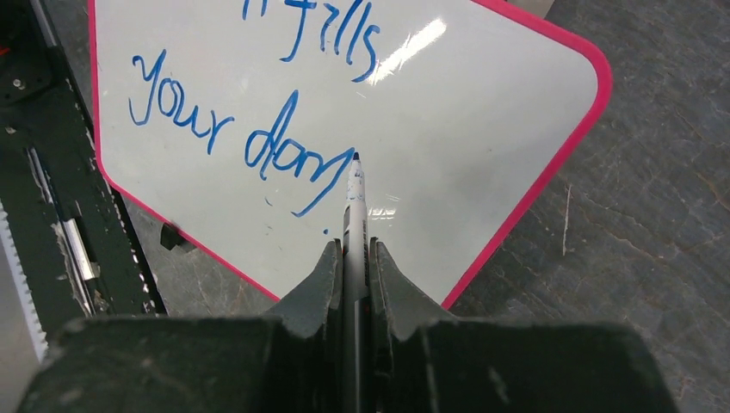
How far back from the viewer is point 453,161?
219 millimetres

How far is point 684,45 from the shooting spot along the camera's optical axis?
372 mm

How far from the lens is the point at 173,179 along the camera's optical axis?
32.7 cm

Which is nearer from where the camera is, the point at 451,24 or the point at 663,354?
the point at 451,24

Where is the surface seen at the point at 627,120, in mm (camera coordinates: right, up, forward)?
(262, 87, 364)

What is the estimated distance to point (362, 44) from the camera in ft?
0.698

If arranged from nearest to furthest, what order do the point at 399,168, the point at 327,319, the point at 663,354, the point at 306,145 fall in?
the point at 327,319 < the point at 399,168 < the point at 306,145 < the point at 663,354

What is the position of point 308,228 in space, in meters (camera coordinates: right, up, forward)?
(-0.042, -0.016, 0.286)

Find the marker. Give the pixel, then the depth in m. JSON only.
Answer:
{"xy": [354, 202], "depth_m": 0.156}

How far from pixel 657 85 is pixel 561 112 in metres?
0.274

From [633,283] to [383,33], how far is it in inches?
12.52

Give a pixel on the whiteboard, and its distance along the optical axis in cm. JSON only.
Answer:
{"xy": [465, 103], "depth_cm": 20.3}

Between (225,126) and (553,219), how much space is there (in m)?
0.303

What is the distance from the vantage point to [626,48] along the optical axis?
14.84 inches

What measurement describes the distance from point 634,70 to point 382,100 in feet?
1.020

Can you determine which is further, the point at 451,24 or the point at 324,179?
the point at 324,179

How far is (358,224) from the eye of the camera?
0.148 metres

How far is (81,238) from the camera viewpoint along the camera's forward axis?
1.283 feet

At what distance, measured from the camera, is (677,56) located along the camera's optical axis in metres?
0.371
